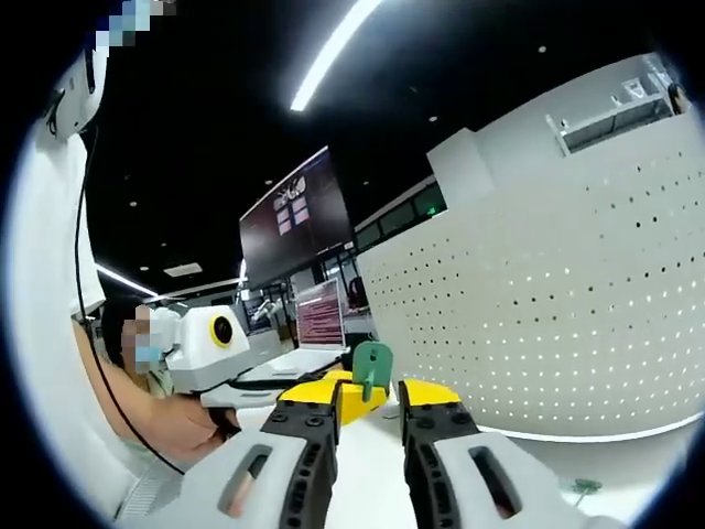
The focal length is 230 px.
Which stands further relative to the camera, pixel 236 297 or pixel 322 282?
pixel 236 297

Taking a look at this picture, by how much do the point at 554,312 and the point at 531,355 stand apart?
0.07 meters

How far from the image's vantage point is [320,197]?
2.277 feet

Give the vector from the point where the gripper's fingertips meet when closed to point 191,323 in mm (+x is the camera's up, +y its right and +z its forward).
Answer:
(16, -145, 10)

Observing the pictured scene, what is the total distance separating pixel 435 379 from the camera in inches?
15.05

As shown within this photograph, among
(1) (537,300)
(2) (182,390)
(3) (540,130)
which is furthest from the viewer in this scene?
(3) (540,130)

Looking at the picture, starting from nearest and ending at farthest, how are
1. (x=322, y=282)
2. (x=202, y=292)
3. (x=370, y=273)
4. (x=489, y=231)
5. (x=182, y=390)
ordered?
(x=182, y=390) < (x=489, y=231) < (x=370, y=273) < (x=322, y=282) < (x=202, y=292)

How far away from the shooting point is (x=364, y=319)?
292.5 cm

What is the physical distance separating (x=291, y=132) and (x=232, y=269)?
4100 millimetres

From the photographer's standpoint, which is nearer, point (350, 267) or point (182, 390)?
point (182, 390)

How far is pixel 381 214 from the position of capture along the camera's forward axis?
14.633 ft

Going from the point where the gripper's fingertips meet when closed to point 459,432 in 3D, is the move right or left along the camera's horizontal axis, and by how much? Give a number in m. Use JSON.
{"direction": "right", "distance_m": 0.020}

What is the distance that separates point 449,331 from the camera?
341 mm

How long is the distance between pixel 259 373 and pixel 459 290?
0.27m

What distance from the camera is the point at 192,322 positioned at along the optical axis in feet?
0.46

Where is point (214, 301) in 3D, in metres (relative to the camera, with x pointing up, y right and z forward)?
(-0.734, -3.715, 4.816)

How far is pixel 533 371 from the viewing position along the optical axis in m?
0.23

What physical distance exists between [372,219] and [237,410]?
4722 millimetres

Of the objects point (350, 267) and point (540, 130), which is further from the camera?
point (350, 267)

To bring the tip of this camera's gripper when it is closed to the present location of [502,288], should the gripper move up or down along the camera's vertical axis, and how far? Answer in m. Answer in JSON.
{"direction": "up", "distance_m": 0.034}

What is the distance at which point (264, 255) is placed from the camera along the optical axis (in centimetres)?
87.0

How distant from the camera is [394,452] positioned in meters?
0.32

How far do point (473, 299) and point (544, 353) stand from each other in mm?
129

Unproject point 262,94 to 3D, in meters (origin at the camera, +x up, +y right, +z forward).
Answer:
(1.497, -0.871, 1.399)

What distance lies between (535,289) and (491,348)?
10.9 centimetres

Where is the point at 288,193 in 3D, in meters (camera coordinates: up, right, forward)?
(0.280, -0.279, 0.771)

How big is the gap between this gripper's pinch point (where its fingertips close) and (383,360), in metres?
0.01
